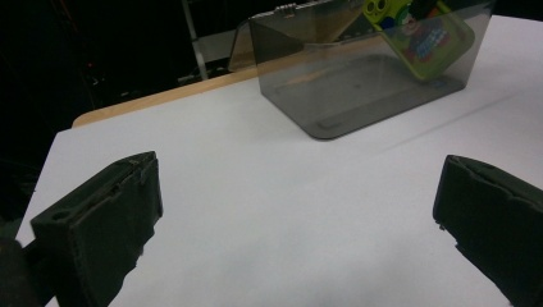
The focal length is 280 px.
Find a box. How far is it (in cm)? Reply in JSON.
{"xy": [351, 67], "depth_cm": 25.0}
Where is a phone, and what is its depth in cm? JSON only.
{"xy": [430, 40], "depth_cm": 27.3}
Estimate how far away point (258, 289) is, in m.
0.174
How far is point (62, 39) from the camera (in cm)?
112.0
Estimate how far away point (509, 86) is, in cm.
33.3
